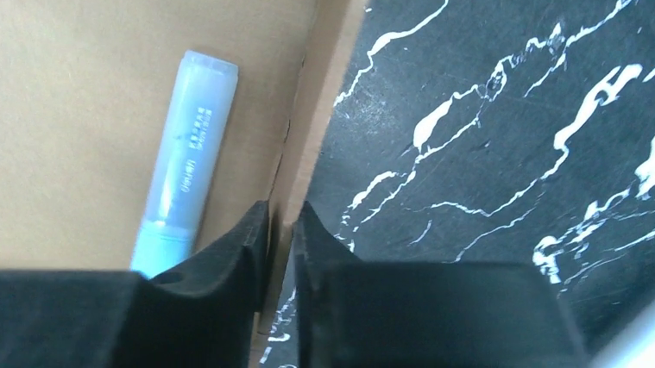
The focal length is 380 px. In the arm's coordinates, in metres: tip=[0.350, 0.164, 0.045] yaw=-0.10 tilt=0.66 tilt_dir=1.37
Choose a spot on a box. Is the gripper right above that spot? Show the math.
Box: at (66, 31)
Going straight down, the gripper lands at: (277, 191)
Error right in the image ~ -0.084 m
Error up in the image ~ 0.070 m
Image right, in the arm's axes = (cos(yaw), sin(yaw)) = (cos(-0.10), sin(-0.10)) = (0.995, -0.100)
Image up, in the arm's axes = (-sin(yaw), cos(yaw)) = (0.100, 0.995)
Move = error right * image right + error up * image up = -0.084 * (0.995, -0.100) + 0.070 * (0.100, 0.995) = (-0.077, 0.078) m
New position = tip + move = (0.350, 0.164) + (-0.077, 0.078) = (0.273, 0.242) m
Distance to move = sqrt((-0.077)**2 + 0.078**2) = 0.110 m
Lined up (within 0.02 m)? 0.110 >= 0.02, so no
